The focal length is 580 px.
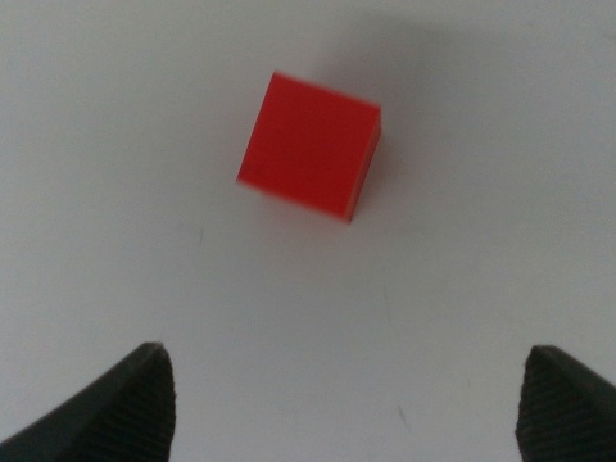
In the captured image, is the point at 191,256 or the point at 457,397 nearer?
the point at 457,397

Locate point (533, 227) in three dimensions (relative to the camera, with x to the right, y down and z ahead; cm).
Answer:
(11.1, -0.2, 28.8)

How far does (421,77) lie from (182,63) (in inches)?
5.03

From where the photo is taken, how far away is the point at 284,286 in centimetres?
30.0

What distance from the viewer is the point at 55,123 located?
320 mm

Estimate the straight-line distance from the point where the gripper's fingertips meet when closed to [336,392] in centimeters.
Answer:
18.0

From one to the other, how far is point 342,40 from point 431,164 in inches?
3.20

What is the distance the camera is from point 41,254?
0.315 m

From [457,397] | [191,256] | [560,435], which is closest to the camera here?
[560,435]

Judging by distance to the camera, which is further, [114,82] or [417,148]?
[114,82]

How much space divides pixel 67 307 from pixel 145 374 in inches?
9.19

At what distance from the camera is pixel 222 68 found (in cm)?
31.3

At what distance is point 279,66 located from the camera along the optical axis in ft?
1.015

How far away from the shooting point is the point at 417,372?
289 mm

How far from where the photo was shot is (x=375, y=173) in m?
0.299

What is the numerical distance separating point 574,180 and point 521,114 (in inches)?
1.63

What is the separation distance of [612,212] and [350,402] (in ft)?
0.520

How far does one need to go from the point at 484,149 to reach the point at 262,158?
4.55 inches

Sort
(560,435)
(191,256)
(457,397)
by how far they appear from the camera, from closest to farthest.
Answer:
(560,435) → (457,397) → (191,256)

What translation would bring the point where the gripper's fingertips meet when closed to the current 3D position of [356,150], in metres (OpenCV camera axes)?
(0.014, -0.067, 0.132)

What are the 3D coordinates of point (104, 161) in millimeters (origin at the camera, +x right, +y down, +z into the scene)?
(-110, -38, 315)

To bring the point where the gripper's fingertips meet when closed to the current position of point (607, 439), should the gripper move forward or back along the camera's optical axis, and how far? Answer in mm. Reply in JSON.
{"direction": "back", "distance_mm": 33}

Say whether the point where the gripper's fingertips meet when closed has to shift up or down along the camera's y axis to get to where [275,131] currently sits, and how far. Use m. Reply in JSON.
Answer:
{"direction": "up", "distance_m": 0.077}

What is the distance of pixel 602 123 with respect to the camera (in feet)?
0.943

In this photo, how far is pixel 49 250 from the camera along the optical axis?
12.39 inches

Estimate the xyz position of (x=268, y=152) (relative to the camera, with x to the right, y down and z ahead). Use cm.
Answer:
(-1.7, -3.5, 25.6)

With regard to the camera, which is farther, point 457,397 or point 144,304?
point 144,304
